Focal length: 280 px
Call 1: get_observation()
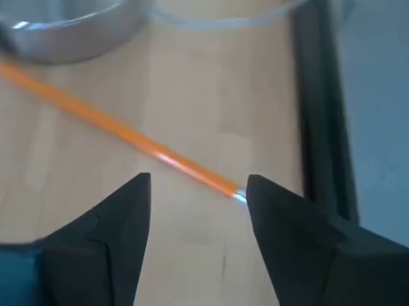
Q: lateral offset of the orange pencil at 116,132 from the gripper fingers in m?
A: Left by 0.044m
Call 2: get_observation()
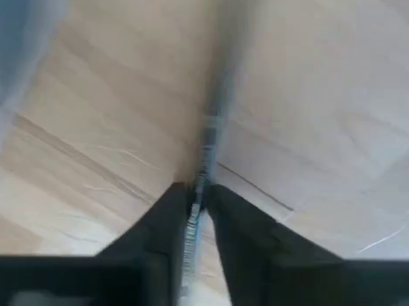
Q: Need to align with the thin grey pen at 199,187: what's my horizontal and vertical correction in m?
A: Left by 0.002m; up by 0.011m
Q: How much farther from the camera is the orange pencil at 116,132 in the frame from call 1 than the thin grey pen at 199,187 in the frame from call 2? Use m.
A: 0.074m
